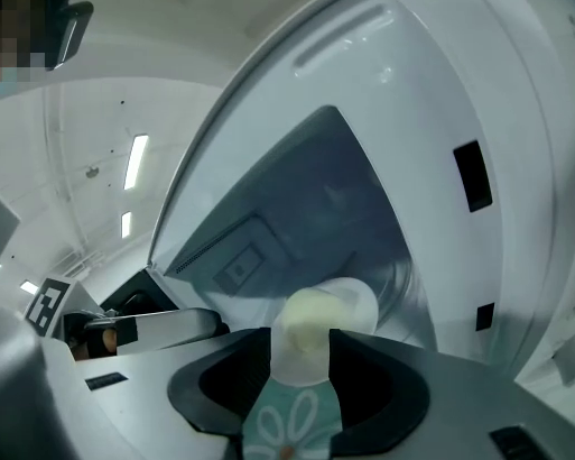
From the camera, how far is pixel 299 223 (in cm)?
38.1

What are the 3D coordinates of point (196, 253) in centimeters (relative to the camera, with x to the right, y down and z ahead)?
(-15.7, 3.7, 27.5)

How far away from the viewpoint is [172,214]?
0.404ft

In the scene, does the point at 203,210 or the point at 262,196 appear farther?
the point at 262,196

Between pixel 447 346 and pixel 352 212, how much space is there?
0.268 metres

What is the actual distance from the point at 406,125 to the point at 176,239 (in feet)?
0.565

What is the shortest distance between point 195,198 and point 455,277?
14.4 cm

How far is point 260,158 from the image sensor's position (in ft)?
0.231

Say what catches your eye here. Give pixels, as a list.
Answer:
- teal flower-print mat [288, 440]

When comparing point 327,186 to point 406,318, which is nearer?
point 406,318

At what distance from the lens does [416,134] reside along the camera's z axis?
0.041 metres

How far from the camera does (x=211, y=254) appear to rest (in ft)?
0.985

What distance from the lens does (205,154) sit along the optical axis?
8.1 cm

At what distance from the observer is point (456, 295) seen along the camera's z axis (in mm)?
54

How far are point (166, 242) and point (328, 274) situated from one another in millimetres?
240

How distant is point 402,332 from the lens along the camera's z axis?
0.378ft

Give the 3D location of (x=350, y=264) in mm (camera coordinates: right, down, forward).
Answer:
(105, 57, 266)

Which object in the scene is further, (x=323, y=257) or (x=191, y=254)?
(x=323, y=257)
